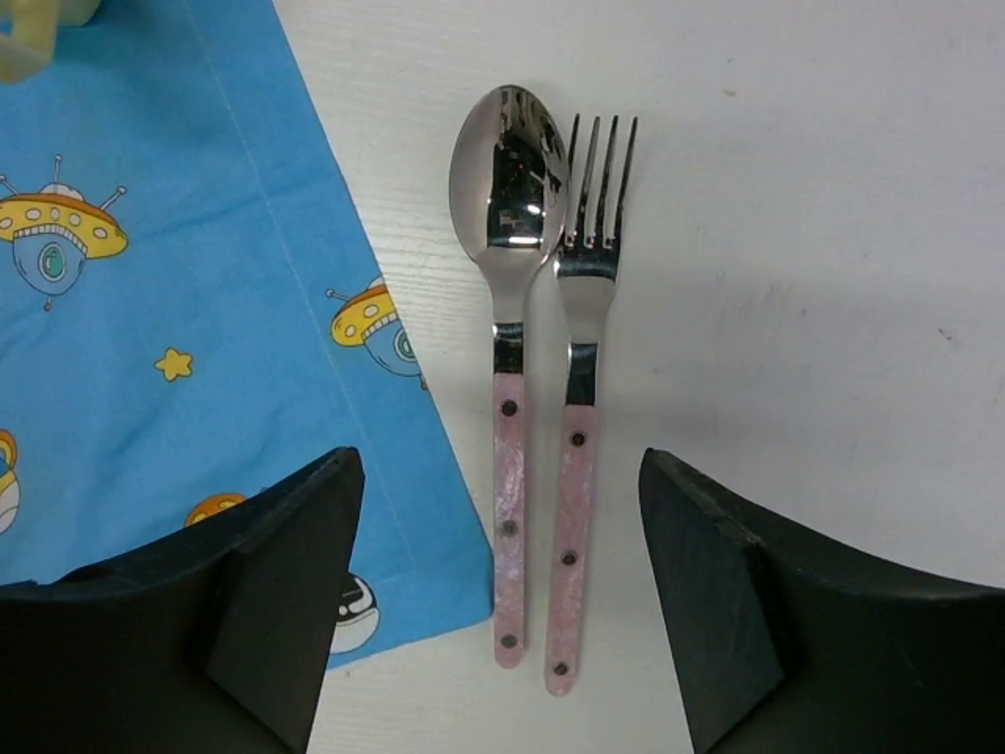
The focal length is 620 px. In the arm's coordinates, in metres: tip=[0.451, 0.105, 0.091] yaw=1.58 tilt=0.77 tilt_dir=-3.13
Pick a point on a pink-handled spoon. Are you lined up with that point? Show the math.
Pink-handled spoon: at (509, 377)
Spot straight below the gripper: (502, 411)
Gap right in the image ≈ 0.003 m
Gap up in the image ≈ 0.012 m
Image right, in the arm's axes = (cos(yaw), sin(yaw)) = (cos(1.58), sin(1.58)) = (-0.009, 1.000)
Image up, in the arm's axes = (-sin(yaw), cos(yaw)) = (-1.000, -0.009)
Move = gap right × image right + gap up × image up = 0.003 × (-0.009, 1.000) + 0.012 × (-1.000, -0.009) = (-0.012, 0.003) m
Goal = tip + move = (0.451, 0.105) + (-0.012, 0.003) = (0.439, 0.108) m
Length of the move = √((-0.012)² + 0.003²) = 0.012 m
Lined up (within 0.02 m)? 0.012 < 0.02, so yes
